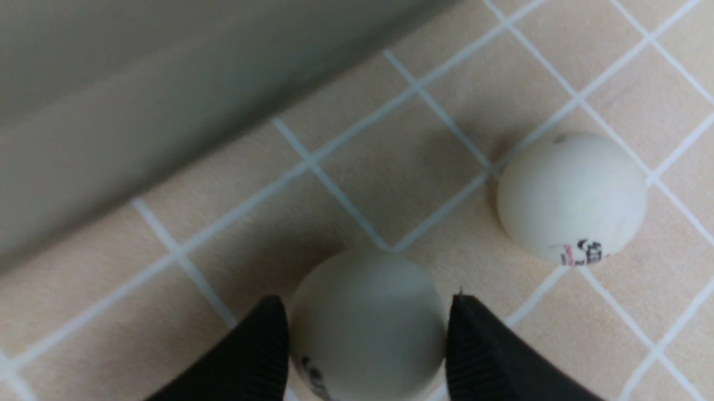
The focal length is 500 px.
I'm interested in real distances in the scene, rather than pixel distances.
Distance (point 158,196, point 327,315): 0.066m
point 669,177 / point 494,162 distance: 0.069m
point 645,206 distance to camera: 0.142m
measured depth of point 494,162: 0.175m
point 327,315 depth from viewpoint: 0.119m
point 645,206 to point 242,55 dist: 0.132m
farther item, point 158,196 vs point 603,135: point 603,135
